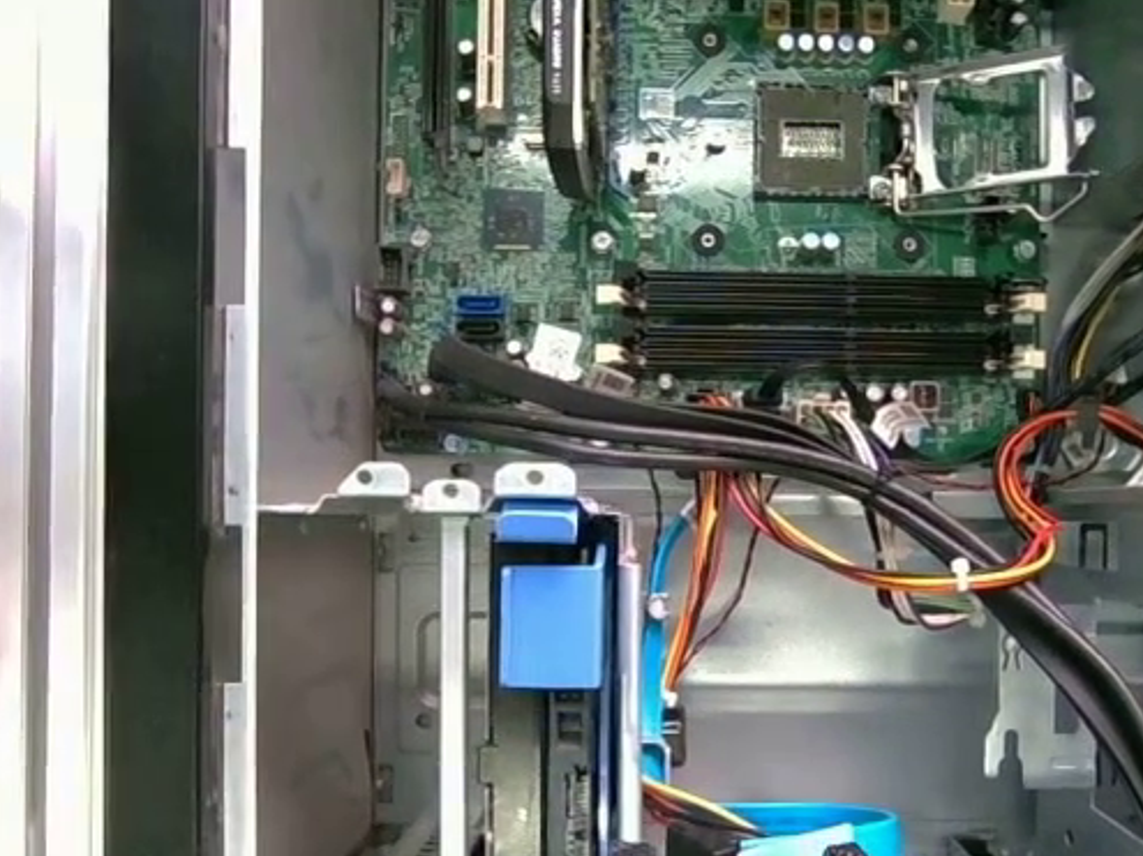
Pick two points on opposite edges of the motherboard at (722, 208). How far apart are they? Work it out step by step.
Physical size ~ 23.5 cm
Endpoints: (382, 208), (1031, 208)
Apparent size = 1031 - 382 = 649 px
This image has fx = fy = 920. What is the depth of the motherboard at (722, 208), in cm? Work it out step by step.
Distance = focal length * physical size / apparent size = 920 * 23.5 / 649 = 33.3 cm
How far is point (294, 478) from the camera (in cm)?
25.6
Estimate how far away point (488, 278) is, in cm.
33.4
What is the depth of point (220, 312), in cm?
18.2
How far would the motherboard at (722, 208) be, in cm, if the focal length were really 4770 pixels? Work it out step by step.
Distance = focal length * physical size / apparent size = 4770 * 23.5 / 649 = 172.7 cm
